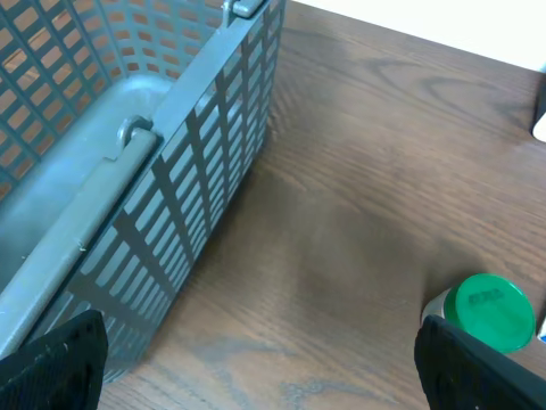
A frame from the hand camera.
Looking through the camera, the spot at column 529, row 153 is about forty-nine centimetres away.
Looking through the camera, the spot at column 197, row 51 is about forty-three centimetres away.
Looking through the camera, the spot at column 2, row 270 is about thirty-nine centimetres away.
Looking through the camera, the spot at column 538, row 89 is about fifty-four centimetres away.
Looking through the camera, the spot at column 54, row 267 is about thirteen centimetres away.
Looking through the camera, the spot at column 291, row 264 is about forty-two centimetres away.
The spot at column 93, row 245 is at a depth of fourteen centimetres.
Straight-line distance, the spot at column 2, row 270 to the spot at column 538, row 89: seventy-four centimetres.
